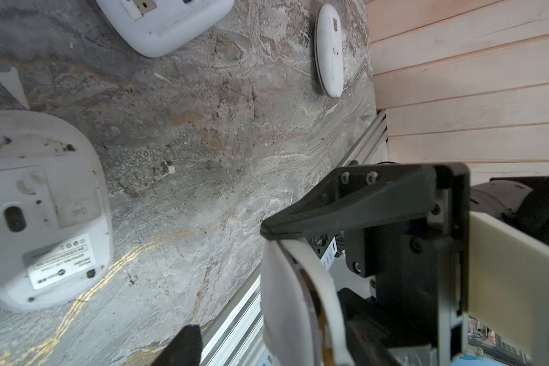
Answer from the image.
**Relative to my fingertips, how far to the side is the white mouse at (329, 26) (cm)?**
right by 7.4

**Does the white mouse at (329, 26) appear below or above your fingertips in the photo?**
above

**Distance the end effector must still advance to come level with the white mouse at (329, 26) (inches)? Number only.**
12.2

